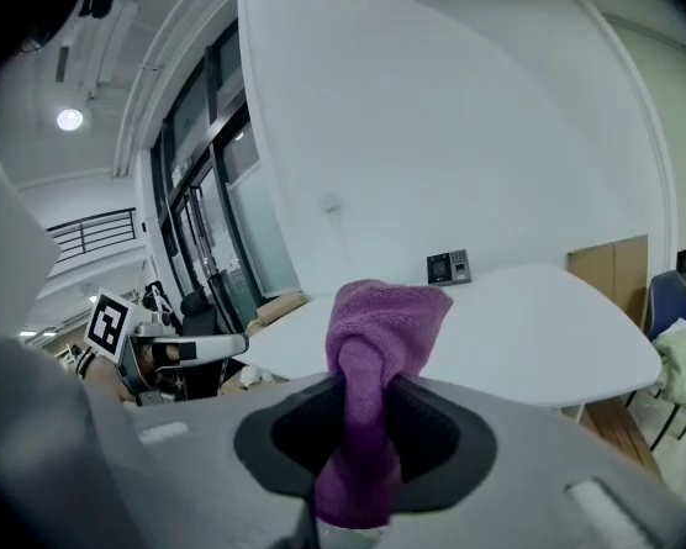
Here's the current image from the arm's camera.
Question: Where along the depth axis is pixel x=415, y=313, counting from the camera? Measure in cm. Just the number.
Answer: 10.6

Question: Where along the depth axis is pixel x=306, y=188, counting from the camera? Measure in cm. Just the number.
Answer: 101.7

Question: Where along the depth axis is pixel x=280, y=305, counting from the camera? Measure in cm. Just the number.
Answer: 109.6

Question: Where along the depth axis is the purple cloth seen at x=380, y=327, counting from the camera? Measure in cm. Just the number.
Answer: 10.2

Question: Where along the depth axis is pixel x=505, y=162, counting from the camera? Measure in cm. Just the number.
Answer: 56.0

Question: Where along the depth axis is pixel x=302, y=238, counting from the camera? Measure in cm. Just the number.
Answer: 111.2

